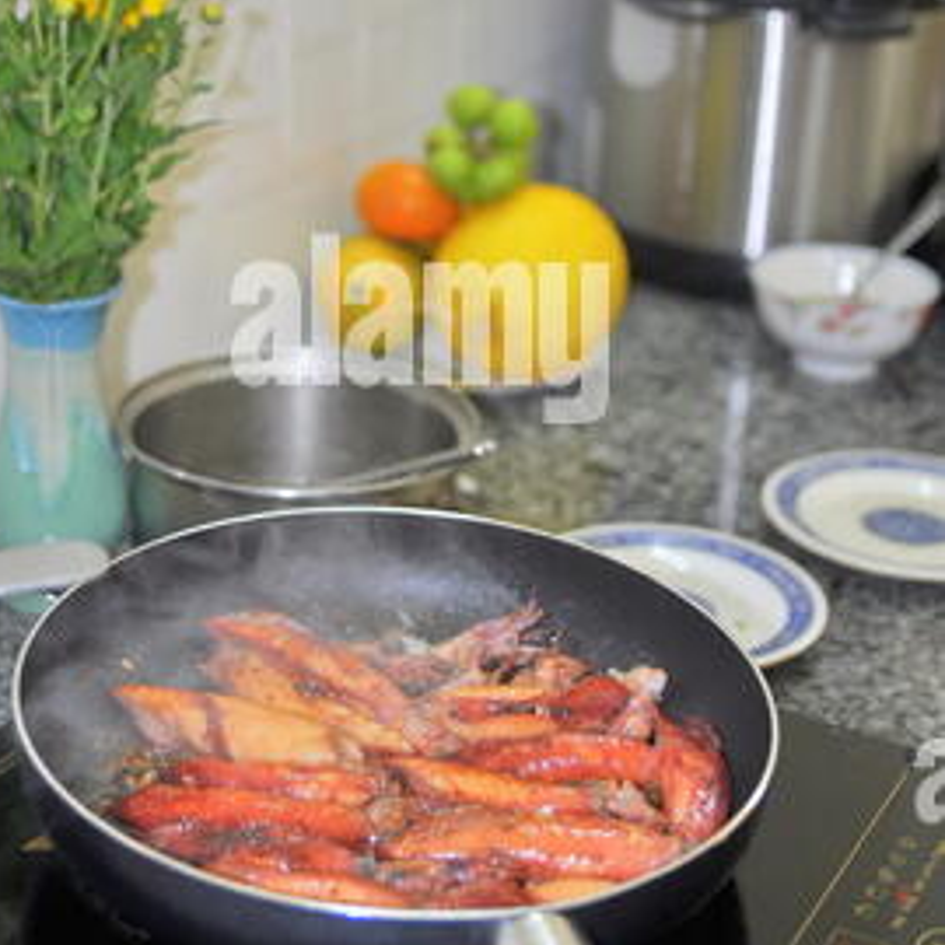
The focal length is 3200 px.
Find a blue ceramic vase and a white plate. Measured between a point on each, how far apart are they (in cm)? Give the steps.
Blue ceramic vase: at (54, 432), depth ≈ 152.0 cm
White plate: at (726, 582), depth ≈ 159.1 cm
Offset in the image plane ≈ 33.5 cm
Depth offset = 159.1 - 152.0 = 7.1 cm
Distance = √(offset in the image plane² + depth offset²) = √(33.5² + 7.1²) = 34.2 cm
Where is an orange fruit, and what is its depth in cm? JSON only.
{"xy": [404, 201], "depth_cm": 180.1}
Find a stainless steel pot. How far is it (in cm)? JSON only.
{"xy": [288, 442], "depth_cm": 166.5}
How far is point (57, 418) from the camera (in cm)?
151.9
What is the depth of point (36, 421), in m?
1.52
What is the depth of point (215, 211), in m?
1.76
